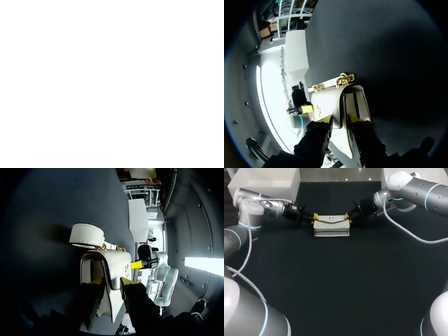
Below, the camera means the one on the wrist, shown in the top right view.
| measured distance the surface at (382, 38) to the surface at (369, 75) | 5.8 centimetres |
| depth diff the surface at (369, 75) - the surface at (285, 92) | -148.1 centimetres |
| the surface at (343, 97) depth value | 10.5 centimetres |
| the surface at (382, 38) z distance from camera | 6.9 centimetres |
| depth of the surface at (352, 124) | 7.7 centimetres |
